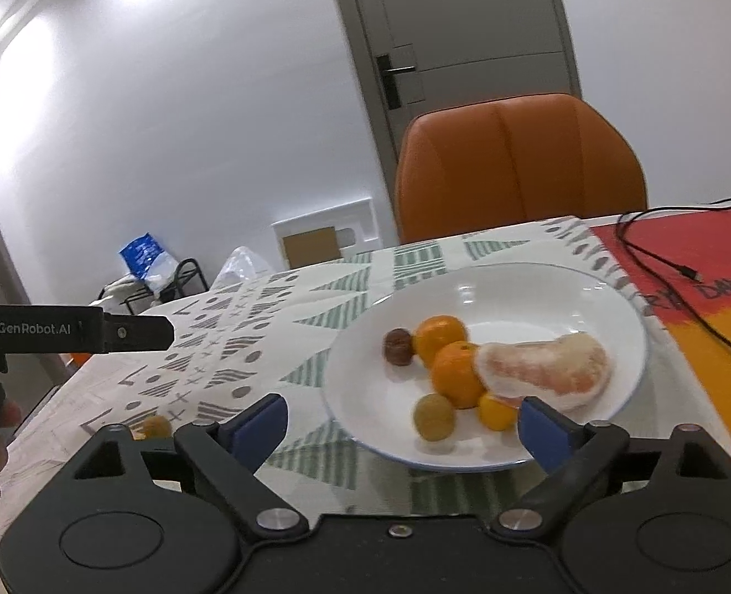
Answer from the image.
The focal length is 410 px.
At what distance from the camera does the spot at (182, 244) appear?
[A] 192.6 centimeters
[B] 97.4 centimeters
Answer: A
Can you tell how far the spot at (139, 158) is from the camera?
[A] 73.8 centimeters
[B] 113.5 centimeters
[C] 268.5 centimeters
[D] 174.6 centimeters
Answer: D
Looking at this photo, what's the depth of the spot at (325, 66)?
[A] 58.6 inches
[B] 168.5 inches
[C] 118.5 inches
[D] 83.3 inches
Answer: A
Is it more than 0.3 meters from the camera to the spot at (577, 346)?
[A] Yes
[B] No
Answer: B
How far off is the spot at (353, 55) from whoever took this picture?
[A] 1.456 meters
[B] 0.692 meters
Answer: A
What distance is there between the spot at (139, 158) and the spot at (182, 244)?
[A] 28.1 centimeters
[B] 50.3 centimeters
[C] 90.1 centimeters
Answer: B
